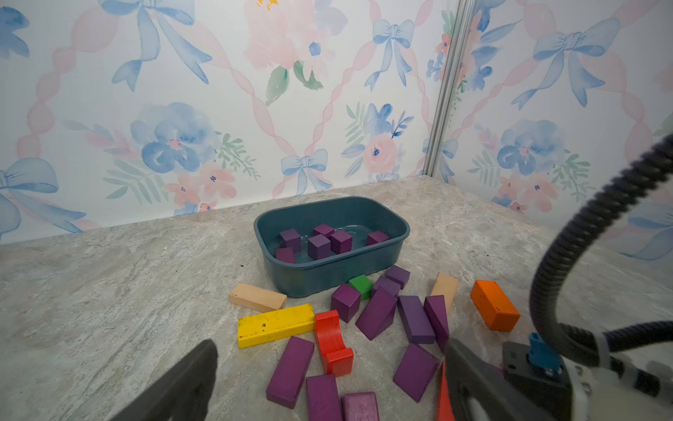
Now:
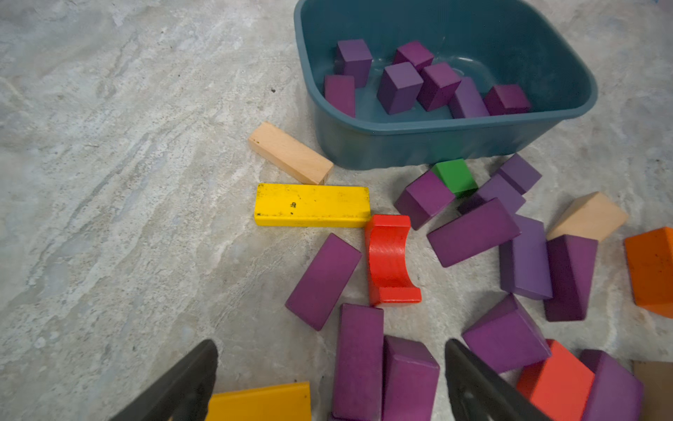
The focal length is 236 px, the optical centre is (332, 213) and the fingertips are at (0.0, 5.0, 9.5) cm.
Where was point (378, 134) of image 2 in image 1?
[308, 268]
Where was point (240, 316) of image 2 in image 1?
[232, 417]
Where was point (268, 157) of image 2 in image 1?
[242, 303]
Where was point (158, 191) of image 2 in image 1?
[162, 346]
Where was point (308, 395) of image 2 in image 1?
out of view
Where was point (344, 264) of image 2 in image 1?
[303, 353]
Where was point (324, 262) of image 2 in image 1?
[289, 356]
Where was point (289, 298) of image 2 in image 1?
[267, 388]
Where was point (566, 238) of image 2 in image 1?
[427, 299]
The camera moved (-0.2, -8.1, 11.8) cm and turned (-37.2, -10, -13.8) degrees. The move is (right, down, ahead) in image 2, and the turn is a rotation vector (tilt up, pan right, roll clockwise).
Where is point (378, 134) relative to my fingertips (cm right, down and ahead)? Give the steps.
Same point in image 1: (308, 268)
Lens distortion: small, but non-square pixels can throw off triangulation
Estimated depth ≈ 15.5 cm
Right of the camera ≈ 3.1 cm
Down from the camera ≈ -4.8 cm
Offset = (right, down, depth) - fingertips = (3.1, -4.8, 15.5) - (0.0, 5.0, 9.5) = (3.1, -9.8, 6.0) cm
Between the fingers? no
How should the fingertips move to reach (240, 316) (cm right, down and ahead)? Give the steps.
Same point in image 1: (232, 417)
Lens distortion: small
Without the rotation = (232, 417) rotated by (37.2, 10, 13.8) degrees = (277, 208)
Parallax in y = 208 - 316 = -108 px
Pixels from centre = 208 - 213 = -5 px
Depth = (focal length * move down - pixels from centre * move ahead) / parallax = (236 * (-8.1) - (-5) * 11.8) / (-108) = (-1911.6 - (-59)) / (-108) = -1852.6 / (-108) = 17.2 cm
Right of the camera ≈ -6.6 cm
Down from the camera ≈ 7.0 cm
Offset = (right, down, depth) - fingertips = (-6.6, 7.0, 17.2) - (0.0, 5.0, 9.5) = (-6.6, 2.0, 7.7) cm
Between the fingers? no
